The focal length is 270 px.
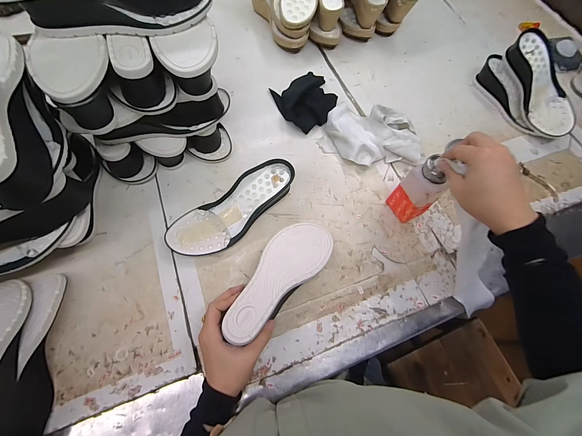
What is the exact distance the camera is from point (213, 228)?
45.0 cm

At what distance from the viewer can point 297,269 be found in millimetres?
396

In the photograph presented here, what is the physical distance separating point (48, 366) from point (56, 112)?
0.347 meters

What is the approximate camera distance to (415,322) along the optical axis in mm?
437

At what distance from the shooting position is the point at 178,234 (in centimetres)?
43.5

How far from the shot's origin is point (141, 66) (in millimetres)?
334

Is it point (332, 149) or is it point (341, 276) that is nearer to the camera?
point (341, 276)

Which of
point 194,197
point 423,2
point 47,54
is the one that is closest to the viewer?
point 47,54

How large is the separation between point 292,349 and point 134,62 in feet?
1.453

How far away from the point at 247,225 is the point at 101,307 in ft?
0.808

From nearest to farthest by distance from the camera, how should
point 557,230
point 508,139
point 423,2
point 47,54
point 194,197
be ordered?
point 47,54, point 194,197, point 557,230, point 508,139, point 423,2

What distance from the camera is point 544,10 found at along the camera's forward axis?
76.4 cm

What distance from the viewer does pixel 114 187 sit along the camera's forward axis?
475 millimetres

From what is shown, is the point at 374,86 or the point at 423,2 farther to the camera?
the point at 423,2

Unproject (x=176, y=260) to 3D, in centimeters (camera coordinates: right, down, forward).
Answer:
(-18.7, 7.0, 43.2)

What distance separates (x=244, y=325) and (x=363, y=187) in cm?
32.7

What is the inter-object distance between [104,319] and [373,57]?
2.493 ft

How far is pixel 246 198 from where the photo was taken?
448 mm

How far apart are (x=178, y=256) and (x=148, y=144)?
0.195m

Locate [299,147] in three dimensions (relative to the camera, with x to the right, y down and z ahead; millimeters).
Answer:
(17, -142, 536)

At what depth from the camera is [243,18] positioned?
67.3 cm

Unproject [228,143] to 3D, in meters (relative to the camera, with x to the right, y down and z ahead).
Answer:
(-0.123, -0.146, 0.521)
